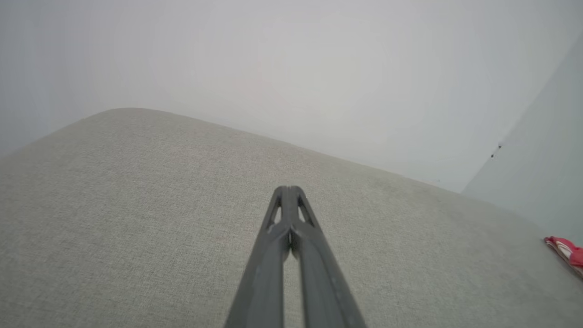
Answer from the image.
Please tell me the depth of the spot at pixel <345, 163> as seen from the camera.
48.8 cm

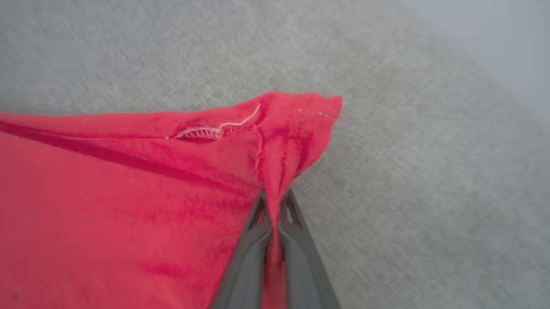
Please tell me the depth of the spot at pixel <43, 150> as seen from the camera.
12.1 cm

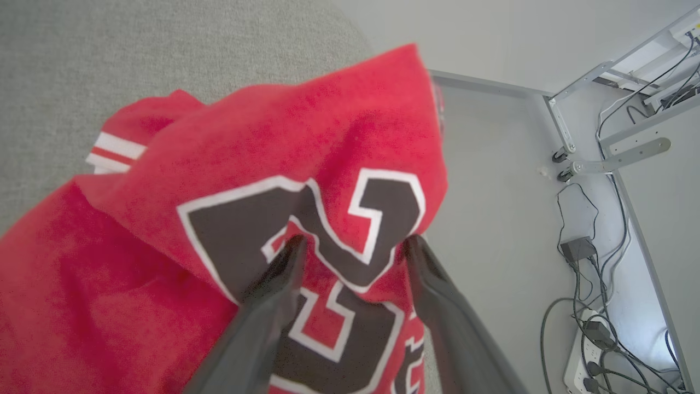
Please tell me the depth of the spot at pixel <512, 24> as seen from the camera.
57.8 cm

